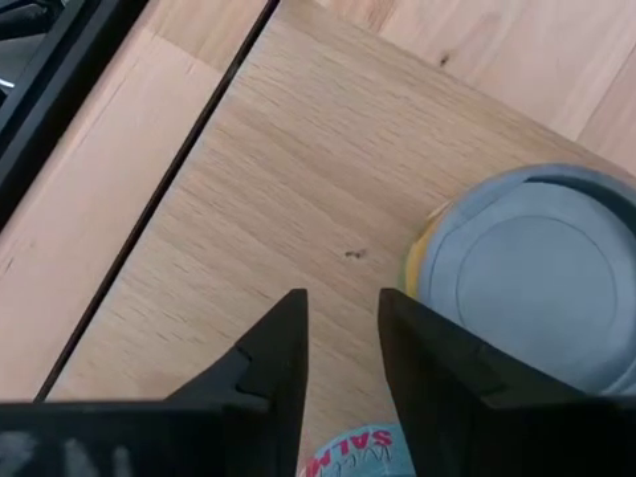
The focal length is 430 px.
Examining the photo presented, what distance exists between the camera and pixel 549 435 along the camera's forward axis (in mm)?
45

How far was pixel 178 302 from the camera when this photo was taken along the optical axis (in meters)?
0.136

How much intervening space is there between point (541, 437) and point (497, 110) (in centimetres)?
11.5

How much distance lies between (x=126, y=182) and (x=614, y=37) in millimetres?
218

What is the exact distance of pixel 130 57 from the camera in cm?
18.7

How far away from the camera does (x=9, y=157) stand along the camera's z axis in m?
0.183

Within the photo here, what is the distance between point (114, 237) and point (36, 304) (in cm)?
4.5

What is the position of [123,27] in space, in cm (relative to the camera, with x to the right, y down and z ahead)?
(-8.7, -9.5, 18.9)

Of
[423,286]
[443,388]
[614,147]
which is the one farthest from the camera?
[614,147]

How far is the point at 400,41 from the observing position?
185mm

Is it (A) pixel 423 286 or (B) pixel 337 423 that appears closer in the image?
(A) pixel 423 286

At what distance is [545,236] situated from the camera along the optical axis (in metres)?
0.109

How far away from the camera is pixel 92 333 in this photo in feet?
0.445

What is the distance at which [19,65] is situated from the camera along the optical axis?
930 mm

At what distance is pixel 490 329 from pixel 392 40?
133 mm

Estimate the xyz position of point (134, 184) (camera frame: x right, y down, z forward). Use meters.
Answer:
(-0.080, -0.023, 0.184)

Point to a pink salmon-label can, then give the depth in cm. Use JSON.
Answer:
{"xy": [349, 448], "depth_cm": 13.3}

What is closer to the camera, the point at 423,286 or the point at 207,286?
the point at 423,286
